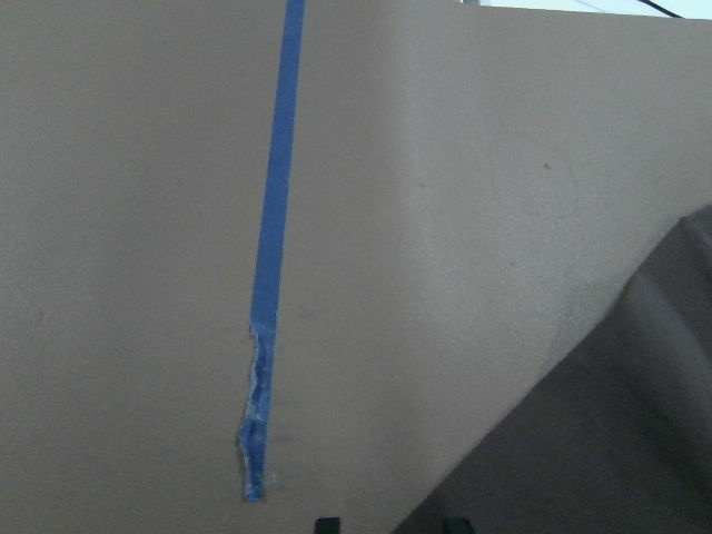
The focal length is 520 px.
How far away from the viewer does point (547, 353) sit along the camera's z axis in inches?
7.57

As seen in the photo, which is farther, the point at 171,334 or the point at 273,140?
the point at 273,140

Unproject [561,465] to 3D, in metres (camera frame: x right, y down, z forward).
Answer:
(0.069, 0.066, 0.173)

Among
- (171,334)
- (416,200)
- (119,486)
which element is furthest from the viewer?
(416,200)

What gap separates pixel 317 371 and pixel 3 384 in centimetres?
10.7

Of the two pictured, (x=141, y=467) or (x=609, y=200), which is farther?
(x=609, y=200)

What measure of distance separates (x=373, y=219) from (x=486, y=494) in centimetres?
11.2

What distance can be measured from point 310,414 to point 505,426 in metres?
0.067

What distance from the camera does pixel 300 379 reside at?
0.182 metres

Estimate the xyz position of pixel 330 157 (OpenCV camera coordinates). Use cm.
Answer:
(-1.1, -5.1, 23.2)

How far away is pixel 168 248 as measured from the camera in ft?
0.672

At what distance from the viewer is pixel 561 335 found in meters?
0.196

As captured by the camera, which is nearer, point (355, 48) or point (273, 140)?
point (273, 140)

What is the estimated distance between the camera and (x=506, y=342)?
0.635ft

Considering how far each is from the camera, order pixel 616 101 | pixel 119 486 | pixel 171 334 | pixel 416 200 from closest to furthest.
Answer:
pixel 119 486 → pixel 171 334 → pixel 416 200 → pixel 616 101

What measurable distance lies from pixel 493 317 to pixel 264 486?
4.01 inches

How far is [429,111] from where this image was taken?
9.82 inches

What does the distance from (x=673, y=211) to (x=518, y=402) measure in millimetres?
118

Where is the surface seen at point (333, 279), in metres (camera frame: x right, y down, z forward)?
(-0.009, 0.004, 0.202)

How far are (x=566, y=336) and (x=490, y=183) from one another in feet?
0.247

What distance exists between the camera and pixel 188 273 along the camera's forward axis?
7.88 inches

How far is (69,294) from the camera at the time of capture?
193mm

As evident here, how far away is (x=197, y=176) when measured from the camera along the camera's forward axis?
0.223 meters
